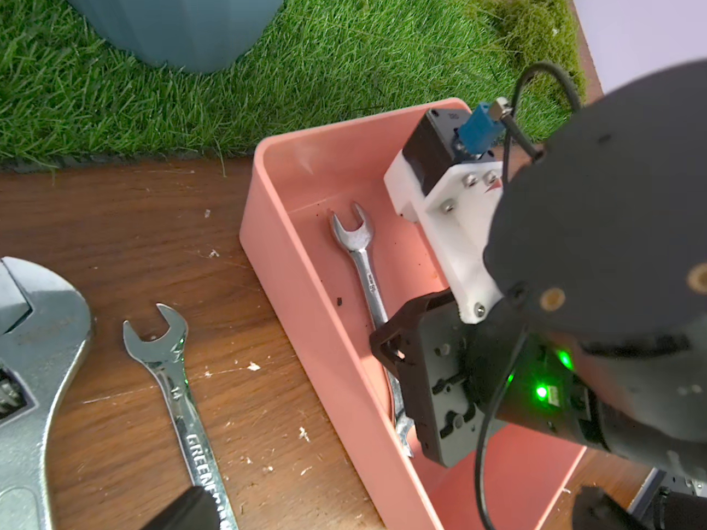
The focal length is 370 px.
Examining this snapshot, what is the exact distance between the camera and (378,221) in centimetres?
29.2

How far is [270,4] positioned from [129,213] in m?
0.132

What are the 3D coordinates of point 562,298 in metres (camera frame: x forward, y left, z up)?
(0.062, -0.038, -0.006)

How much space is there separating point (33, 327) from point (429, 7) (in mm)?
377

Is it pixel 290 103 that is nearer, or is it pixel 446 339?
pixel 446 339

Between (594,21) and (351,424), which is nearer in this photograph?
(351,424)

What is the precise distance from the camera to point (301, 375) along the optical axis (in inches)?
9.38

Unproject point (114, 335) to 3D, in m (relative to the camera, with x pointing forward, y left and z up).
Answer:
(0.198, 0.120, -0.034)

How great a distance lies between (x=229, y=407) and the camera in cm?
21.6

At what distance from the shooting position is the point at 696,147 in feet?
0.185

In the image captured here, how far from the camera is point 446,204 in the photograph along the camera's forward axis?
16.9 centimetres

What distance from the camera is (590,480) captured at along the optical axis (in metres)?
0.353

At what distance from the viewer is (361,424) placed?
0.621 ft

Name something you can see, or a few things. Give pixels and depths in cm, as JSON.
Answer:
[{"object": "adjustable wrench", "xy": [6, 385], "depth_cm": 17.0}]

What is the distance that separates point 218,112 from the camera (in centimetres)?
23.8

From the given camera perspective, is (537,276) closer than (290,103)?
Yes

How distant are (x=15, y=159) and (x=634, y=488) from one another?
597 millimetres

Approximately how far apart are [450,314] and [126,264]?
0.562ft
